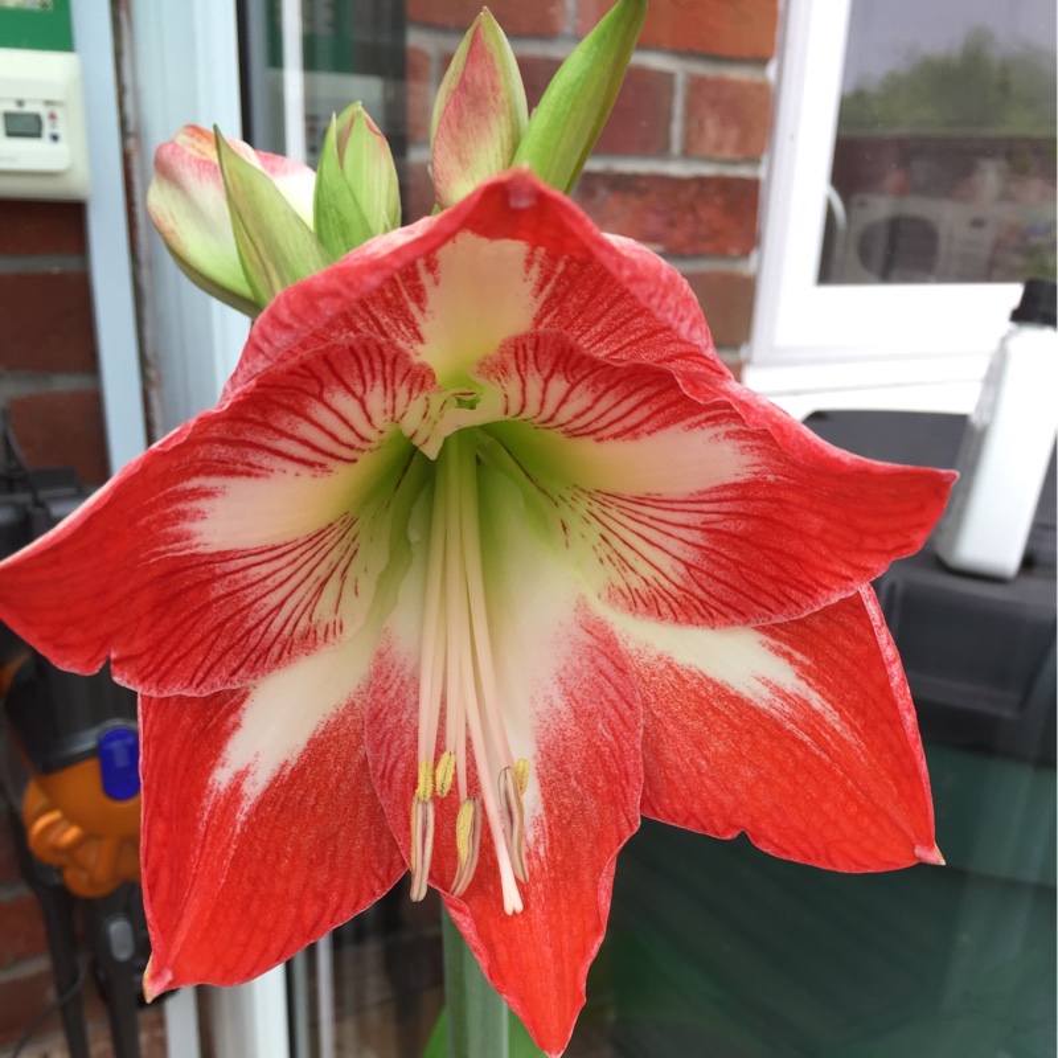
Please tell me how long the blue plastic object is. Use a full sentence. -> The object referred to as the blue plastic object is roughly 4.2 centimetres long.
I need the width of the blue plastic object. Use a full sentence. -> The physical width of the blue plastic object comes out to 2.3 centimetres.
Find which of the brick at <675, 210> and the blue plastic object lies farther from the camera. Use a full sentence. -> For the brick at <675, 210> versus the blue plastic object, the deeper object is the brick.
